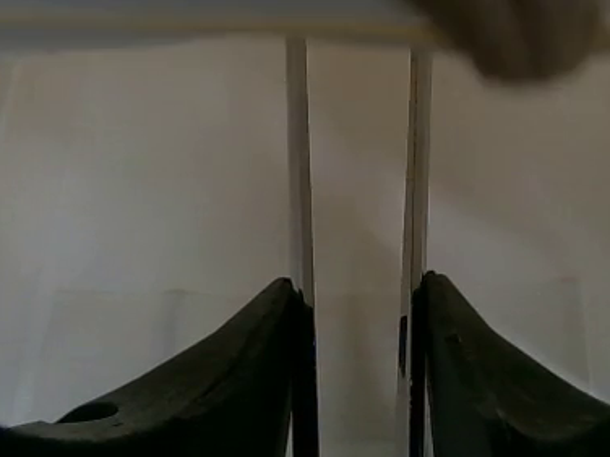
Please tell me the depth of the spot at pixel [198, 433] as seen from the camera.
7 centimetres

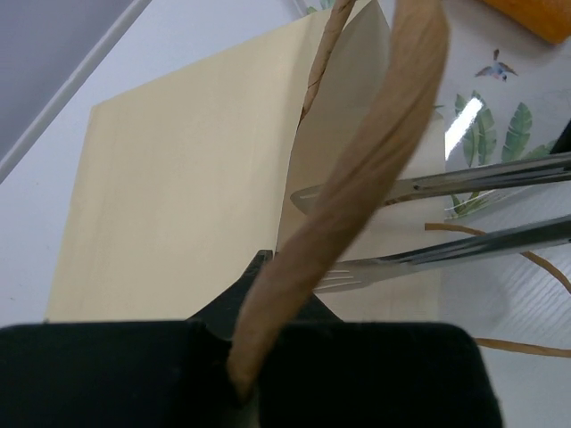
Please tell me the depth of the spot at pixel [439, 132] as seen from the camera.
31 centimetres

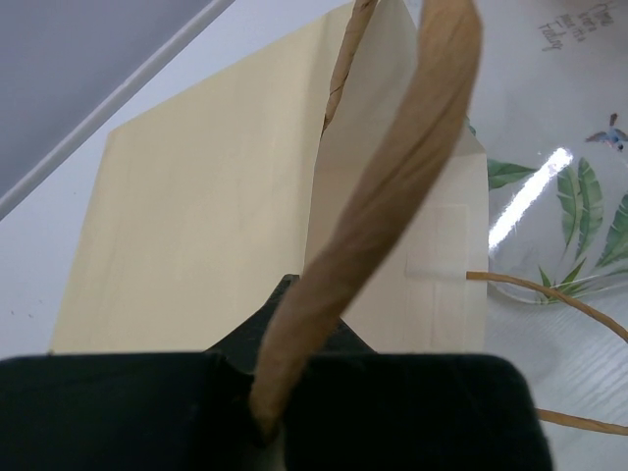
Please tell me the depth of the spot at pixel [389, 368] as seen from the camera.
3 centimetres

